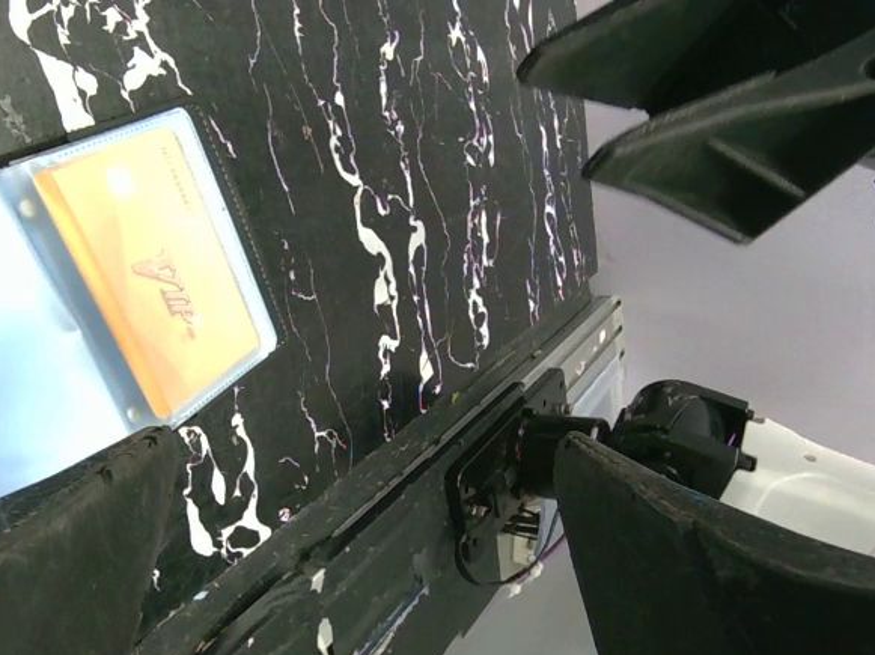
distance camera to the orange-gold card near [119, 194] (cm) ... 20.7
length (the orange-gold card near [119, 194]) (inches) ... 3.4
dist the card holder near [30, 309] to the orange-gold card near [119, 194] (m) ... 0.047
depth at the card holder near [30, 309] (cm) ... 18.6
